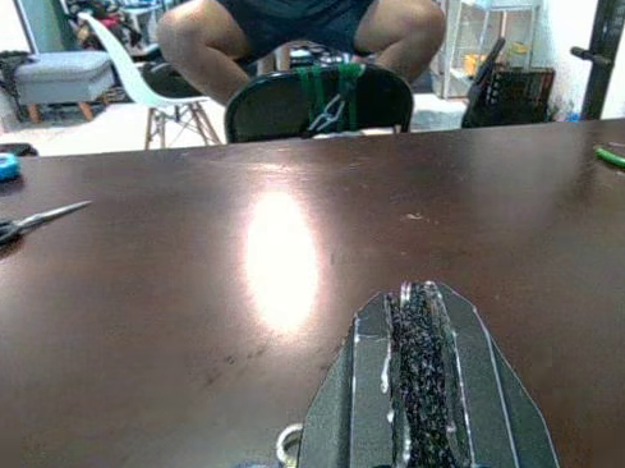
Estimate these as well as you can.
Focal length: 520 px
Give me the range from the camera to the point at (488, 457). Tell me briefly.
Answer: Along the camera's viewing axis, the point at (488, 457) is 2.5 in out.
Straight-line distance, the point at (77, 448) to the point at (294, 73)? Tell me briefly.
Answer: The point at (77, 448) and the point at (294, 73) sit about 34.7 in from each other.
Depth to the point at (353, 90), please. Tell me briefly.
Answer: The point at (353, 90) lies at roughly 43.1 in from the camera.
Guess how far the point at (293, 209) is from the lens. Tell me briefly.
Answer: Looking through the camera, the point at (293, 209) is about 22.8 in away.
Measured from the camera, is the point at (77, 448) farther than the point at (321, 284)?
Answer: No.
